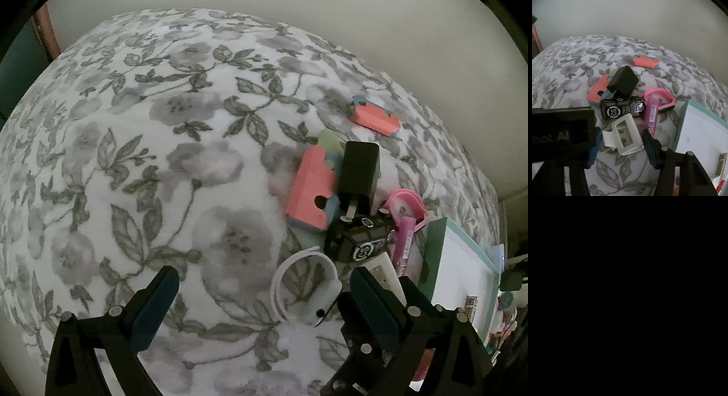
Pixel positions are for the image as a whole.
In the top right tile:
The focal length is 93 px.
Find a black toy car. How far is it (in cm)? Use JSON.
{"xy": [622, 108], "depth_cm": 13.5}
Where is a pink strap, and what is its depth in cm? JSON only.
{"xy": [661, 98], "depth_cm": 17.6}
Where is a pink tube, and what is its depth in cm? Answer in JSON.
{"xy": [652, 114], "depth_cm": 13.7}
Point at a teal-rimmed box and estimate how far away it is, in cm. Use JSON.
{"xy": [684, 114], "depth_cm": 12.9}
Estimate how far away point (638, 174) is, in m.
0.113
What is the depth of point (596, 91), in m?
0.166
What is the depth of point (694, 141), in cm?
12.6
